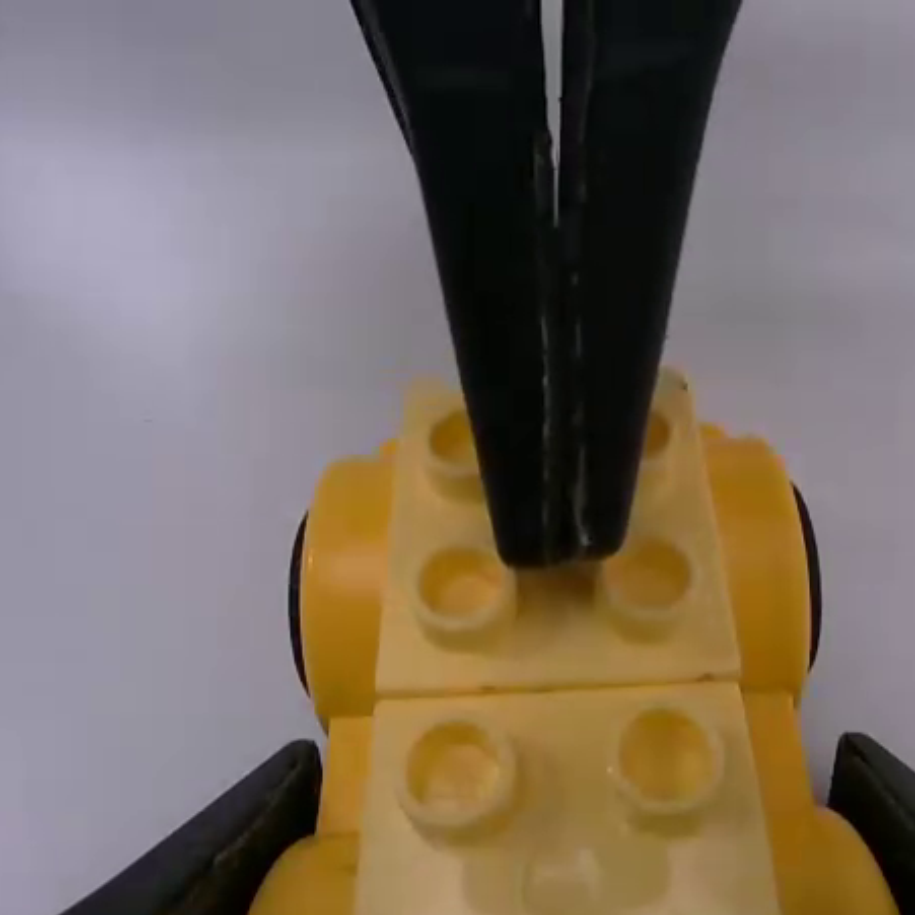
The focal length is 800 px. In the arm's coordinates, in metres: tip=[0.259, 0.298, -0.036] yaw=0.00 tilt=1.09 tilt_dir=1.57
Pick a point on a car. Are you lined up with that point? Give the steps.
Car: pixel (556, 832)
Spot straight below the gripper: (582, 788)
Offset right in the picture ≈ -0.002 m
Offset up in the picture ≈ -0.014 m
Picture right, in the arm's axes = (cos(yaw), sin(yaw)) = (cos(0.00), sin(0.00)) = (1.000, 0.000)
Picture up, in the arm's axes = (-sin(yaw), cos(yaw)) = (0.000, 1.000)
Move = offset right × picture right + offset up × picture up = -0.002 × (1.000, 0.000) + (-0.014) × (0.000, 1.000) = (-0.002, -0.014) m
Goal = tip + move = (0.259, 0.298) + (-0.002, -0.014) = (0.257, 0.284) m
Length of the move = √((-0.002)² + (-0.014)²) = 0.014 m
Lined up (within 0.02 m)? 0.014 < 0.02, so yes
